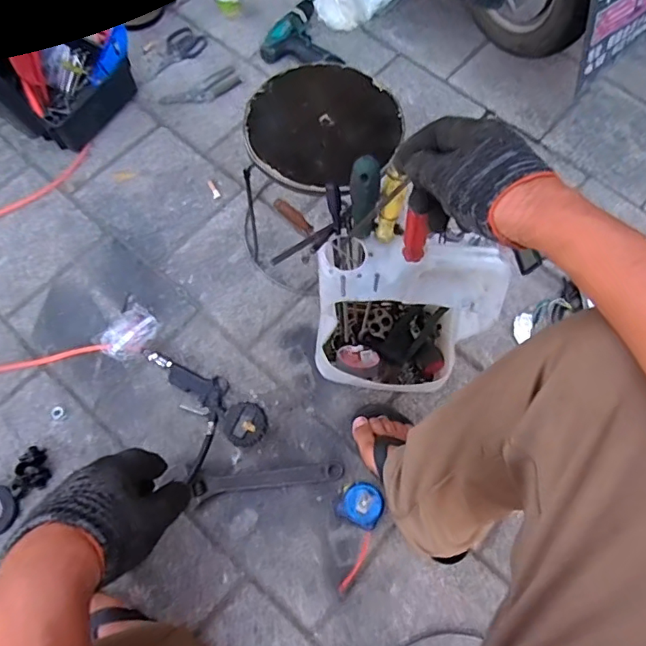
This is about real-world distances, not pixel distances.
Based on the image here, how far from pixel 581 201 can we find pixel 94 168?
0.963m

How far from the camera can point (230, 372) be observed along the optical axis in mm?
902

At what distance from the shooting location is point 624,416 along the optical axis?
1.205 ft

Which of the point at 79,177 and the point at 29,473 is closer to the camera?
the point at 29,473

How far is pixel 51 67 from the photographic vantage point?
3.466ft

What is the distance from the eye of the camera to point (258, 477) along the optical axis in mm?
839

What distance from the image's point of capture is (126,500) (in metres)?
0.375

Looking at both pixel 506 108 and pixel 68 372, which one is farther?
pixel 506 108

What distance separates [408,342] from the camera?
2.940 feet

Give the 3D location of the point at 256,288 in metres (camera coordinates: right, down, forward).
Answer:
(-0.125, -0.065, 0.958)

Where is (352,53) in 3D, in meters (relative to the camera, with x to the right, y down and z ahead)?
(0.066, -0.607, 1.160)

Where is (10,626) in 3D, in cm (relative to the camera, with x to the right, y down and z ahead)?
(-17.8, 17.2, 29.2)

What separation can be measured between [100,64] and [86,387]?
65.2cm

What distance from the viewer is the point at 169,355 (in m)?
0.900

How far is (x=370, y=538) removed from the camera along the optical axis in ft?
2.638

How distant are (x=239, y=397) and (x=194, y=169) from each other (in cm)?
48.7

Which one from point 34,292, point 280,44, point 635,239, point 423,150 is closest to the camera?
point 635,239

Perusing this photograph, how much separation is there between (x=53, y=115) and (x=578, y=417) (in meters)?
1.100

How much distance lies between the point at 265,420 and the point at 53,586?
54.9 centimetres

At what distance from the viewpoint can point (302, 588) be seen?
779mm

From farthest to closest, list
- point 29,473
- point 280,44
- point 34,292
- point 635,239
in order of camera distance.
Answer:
point 280,44 → point 34,292 → point 29,473 → point 635,239

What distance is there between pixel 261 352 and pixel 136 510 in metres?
0.552

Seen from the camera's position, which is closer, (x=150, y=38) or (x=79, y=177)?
(x=79, y=177)
